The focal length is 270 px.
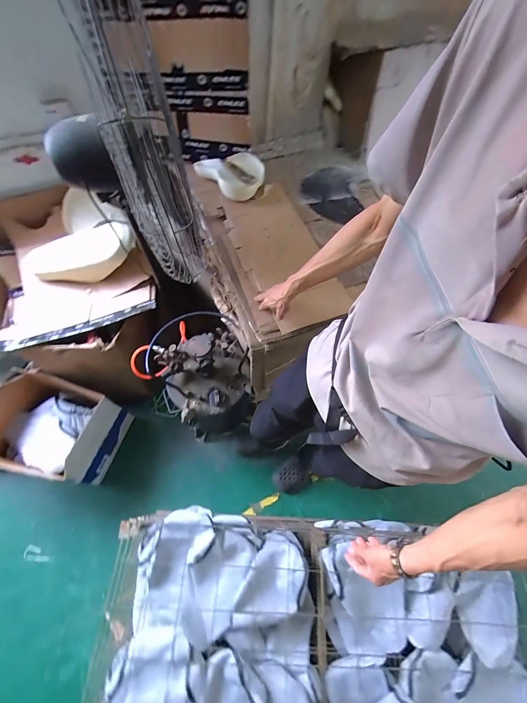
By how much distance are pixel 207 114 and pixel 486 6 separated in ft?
3.44

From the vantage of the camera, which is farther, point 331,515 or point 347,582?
point 331,515

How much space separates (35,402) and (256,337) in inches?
45.42

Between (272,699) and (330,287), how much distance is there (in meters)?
1.07

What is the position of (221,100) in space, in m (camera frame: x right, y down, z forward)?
(-0.148, -0.879, 0.945)

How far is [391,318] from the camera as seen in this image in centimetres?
33.1

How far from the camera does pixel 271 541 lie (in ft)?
2.81

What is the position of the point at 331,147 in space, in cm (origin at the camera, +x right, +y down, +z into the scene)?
(30.8, -91.9, 121.5)

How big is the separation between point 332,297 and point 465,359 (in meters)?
0.55

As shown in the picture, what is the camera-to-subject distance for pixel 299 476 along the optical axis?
123.1 cm

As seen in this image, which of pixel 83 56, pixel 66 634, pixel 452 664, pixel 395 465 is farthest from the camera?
pixel 66 634

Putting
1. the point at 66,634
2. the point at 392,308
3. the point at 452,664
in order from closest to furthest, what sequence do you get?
1. the point at 392,308
2. the point at 452,664
3. the point at 66,634

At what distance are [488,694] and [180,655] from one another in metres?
0.79

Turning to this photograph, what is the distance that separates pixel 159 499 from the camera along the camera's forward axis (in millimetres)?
1297

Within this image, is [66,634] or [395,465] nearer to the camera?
[395,465]

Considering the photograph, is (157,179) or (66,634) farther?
(66,634)

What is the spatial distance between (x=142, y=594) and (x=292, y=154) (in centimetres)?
166.4

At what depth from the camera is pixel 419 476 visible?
40.9 cm

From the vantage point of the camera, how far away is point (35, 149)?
3.555 feet

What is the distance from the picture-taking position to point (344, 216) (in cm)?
105.1

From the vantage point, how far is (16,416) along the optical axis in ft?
4.03

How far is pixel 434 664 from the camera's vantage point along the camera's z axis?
711 mm

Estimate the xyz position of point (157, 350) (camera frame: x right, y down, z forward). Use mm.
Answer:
(-388, -2, 983)
